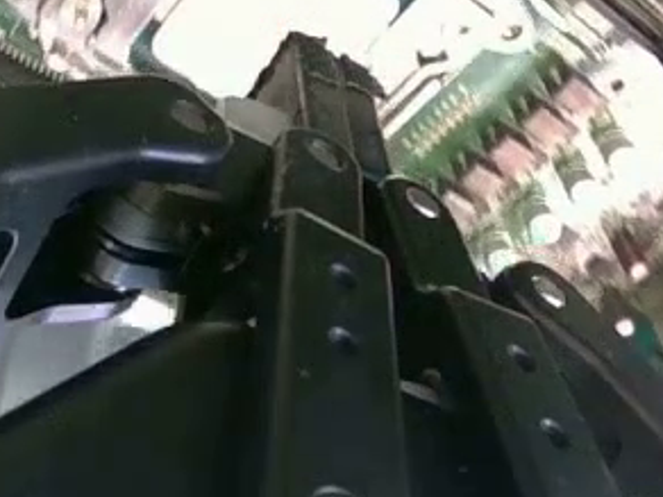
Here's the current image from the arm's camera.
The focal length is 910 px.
Prompt: Q: distance between the point at [359, 366] and the point at [110, 12]? Measure in mm.
Response: Around 129 millimetres

Prompt: What distance separates the point at [416, 3] from the camera? Measure in mm.
Response: Around 191 millimetres

Prompt: What's the range from the camera to the point at [300, 196]? Measure in mm.
Response: Around 107 millimetres

Prompt: Looking at this photo, would you say the point at [541, 361] is nearer to the camera than the point at [110, 12]? Yes or no?
Response: Yes

Prompt: which is nearer, the point at [359, 366] or the point at [194, 17]
Response: The point at [359, 366]

Prompt: Checking: how far is the point at [521, 264] from my camera right now? Measure in mm.
Response: Around 125 millimetres

